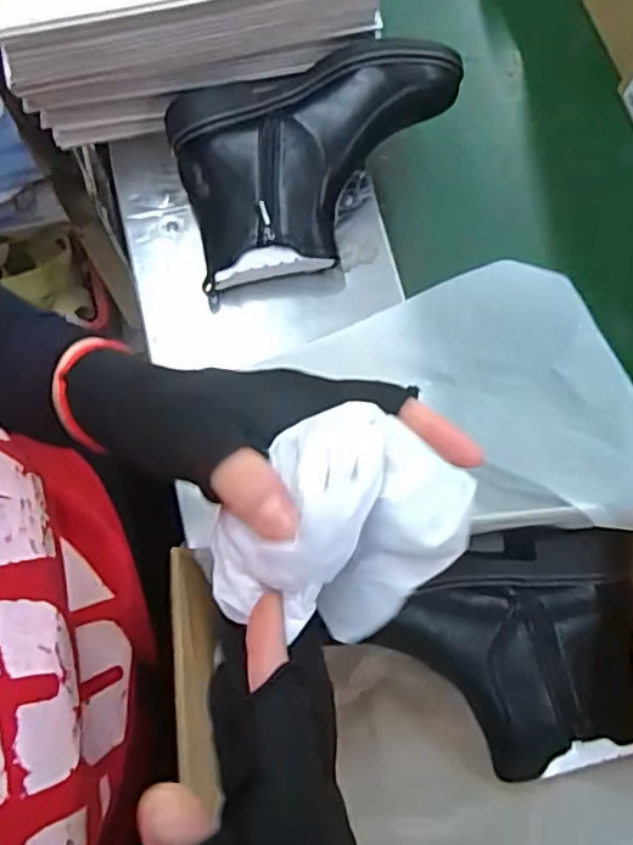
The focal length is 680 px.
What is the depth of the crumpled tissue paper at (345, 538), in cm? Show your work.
Opposite edges: (396, 416), (236, 624)
True size ≈ 9.8 cm
Size in the image = √((396 - 236)² + (624 - 416)²) = 262 px
Distance = focal length × true size / size in the image = 680 × 9.8 / 262 = 25.4 cm
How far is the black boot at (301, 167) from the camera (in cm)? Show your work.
Opposite edges: (168, 144), (463, 73)
True size ≈ 25.8 cm
Size in the image = √((463 - 168)² + (144 - 73)²) = 303 px
Distance = focal length × true size / size in the image = 680 × 25.8 / 303 = 57.9 cm
